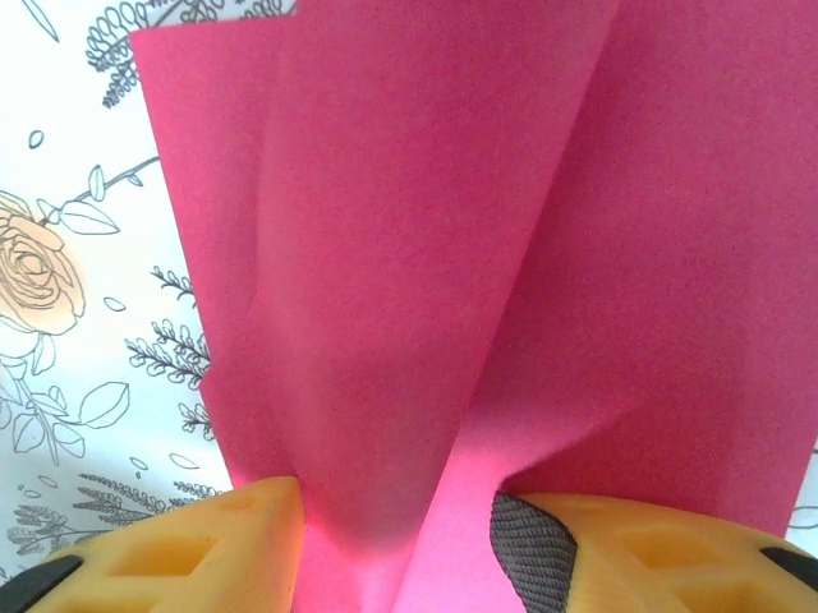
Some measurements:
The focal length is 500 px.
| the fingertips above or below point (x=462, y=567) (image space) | above |
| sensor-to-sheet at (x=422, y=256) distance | 6.8 cm |
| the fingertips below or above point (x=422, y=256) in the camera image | below |
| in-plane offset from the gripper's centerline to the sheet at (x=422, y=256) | 0.0 cm to the right / 4.9 cm up |
